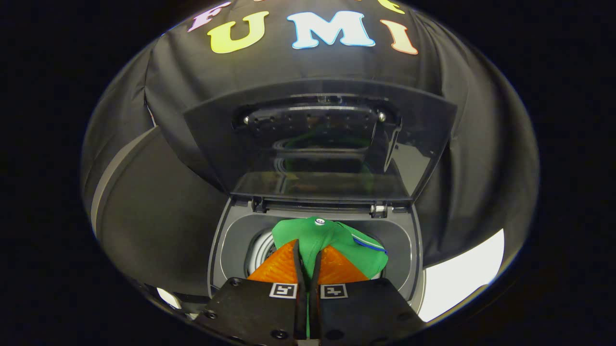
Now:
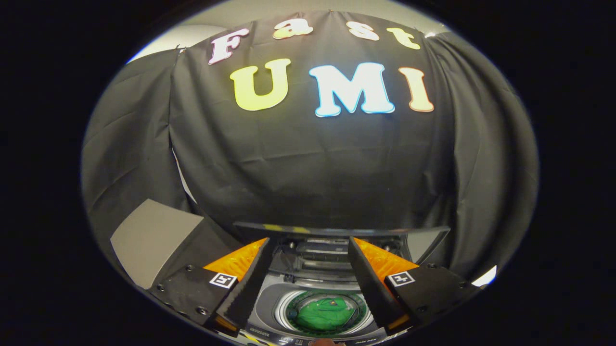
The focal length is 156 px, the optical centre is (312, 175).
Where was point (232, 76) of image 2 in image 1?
[209, 32]
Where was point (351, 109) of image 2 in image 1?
[329, 42]
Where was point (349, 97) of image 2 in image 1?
[327, 33]
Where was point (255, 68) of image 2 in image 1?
[233, 22]
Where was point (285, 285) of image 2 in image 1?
[254, 213]
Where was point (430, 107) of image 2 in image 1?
[414, 51]
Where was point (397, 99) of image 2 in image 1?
[378, 38]
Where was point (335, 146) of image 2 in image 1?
[313, 74]
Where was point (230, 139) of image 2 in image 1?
[204, 81]
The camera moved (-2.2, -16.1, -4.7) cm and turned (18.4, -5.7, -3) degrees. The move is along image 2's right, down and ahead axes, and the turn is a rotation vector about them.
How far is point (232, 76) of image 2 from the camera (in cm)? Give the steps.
In image 1: (209, 32)
Lens distortion: too large to triangulate
Depth ≈ 57.7 cm
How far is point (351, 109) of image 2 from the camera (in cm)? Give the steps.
In image 1: (329, 42)
Lens distortion: too large to triangulate
Depth ≈ 63.7 cm
